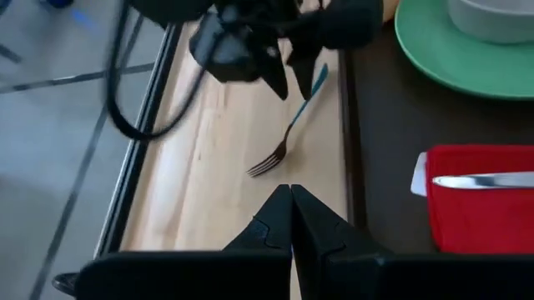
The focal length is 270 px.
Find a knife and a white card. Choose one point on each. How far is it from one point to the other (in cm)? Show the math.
Knife: at (518, 179), depth ~ 27.1 cm
White card: at (418, 187), depth ~ 30.6 cm
Difference across the image ~ 8.4 cm
Depth difference = 30.6 - 27.1 = 3.5 cm
Distance = sqrt(difference across the image**2 + depth difference**2) = sqrt(8.4**2 + 3.5**2) = 9.1 cm
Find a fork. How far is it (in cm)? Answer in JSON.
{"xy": [265, 166], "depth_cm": 38.0}
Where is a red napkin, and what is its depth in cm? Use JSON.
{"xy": [482, 217], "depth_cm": 26.7}
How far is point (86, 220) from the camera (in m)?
1.580
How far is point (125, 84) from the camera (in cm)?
198.1
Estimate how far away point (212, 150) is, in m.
0.421
